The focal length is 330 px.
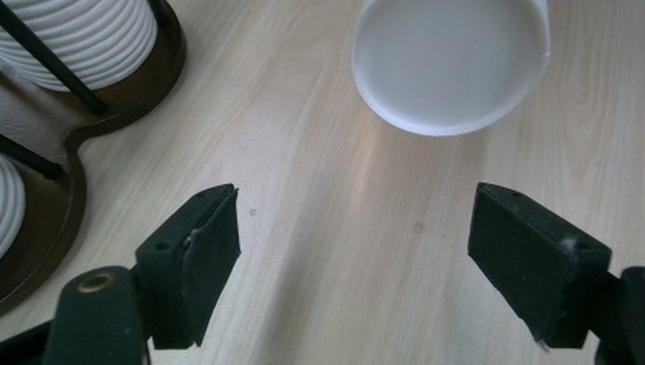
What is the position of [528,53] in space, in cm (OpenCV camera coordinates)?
(5.7, -3.6, 9.1)

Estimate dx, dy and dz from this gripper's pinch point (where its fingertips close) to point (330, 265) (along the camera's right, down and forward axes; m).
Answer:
(-0.006, 0.032, 0.045)

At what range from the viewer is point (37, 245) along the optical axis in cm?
14.3

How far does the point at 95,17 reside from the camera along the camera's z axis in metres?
0.144

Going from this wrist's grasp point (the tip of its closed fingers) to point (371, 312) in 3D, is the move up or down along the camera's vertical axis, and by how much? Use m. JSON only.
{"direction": "down", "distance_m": 0.052}

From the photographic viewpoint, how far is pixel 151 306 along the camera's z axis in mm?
66

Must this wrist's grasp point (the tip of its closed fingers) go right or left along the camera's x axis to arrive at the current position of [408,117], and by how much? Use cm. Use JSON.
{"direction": "right", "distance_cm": 2.0}

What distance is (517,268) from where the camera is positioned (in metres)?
0.078

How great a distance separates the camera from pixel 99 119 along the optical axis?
16.7 cm

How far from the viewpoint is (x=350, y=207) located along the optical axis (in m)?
0.170

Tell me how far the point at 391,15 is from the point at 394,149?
0.096 meters

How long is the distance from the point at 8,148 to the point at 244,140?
0.096 metres

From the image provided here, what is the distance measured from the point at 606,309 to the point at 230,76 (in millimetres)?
191

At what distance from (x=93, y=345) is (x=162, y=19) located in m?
0.191

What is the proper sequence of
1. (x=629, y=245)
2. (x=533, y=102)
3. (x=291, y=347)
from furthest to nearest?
1. (x=533, y=102)
2. (x=629, y=245)
3. (x=291, y=347)

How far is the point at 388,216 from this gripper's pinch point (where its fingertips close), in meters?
0.062

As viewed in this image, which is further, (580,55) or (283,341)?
(580,55)

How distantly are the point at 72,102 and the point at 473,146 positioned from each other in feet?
0.710

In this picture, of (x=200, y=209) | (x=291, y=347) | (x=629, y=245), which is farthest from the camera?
(x=629, y=245)

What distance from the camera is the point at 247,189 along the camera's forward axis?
0.170m

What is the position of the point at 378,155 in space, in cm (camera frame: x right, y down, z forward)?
(3.0, -1.5, 18.2)

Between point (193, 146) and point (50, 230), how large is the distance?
0.073 m

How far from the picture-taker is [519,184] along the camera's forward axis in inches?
7.11

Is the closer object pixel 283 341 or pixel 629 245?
pixel 283 341

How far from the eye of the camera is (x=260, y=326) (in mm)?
147

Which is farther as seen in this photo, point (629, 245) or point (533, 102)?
point (533, 102)

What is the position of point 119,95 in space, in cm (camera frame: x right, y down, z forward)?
(-10.7, -4.6, 17.2)
